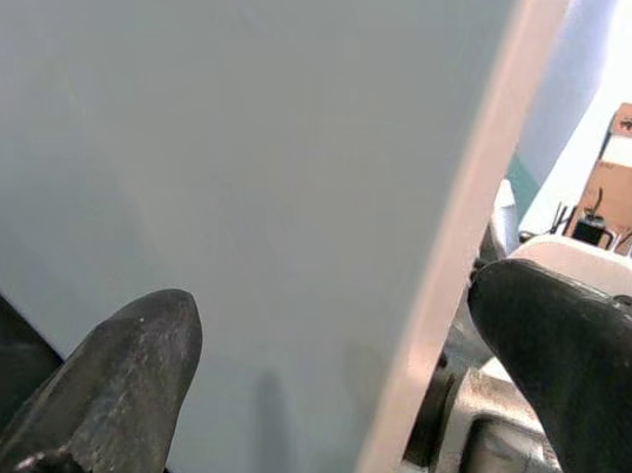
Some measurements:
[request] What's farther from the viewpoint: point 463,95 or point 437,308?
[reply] point 437,308
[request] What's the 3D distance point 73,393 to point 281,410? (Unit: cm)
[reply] about 13.1 cm
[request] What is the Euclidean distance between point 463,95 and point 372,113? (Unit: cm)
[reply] about 2.8 cm
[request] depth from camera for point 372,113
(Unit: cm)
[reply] about 14.8 cm
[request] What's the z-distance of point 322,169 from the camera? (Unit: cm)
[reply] about 16.3 cm
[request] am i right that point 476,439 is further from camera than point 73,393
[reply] yes
